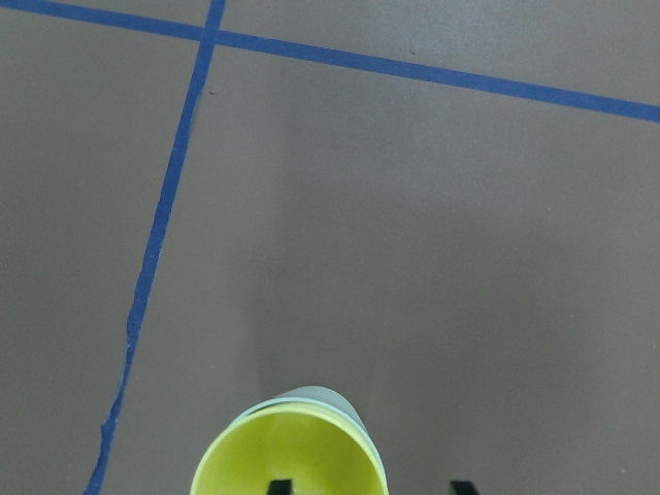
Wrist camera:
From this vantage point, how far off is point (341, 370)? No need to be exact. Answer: 29 centimetres
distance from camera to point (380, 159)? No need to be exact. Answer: 30 centimetres
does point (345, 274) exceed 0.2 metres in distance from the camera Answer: yes
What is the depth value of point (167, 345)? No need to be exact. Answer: 30 centimetres
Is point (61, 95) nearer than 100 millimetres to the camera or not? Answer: no
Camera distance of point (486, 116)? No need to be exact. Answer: 30 centimetres
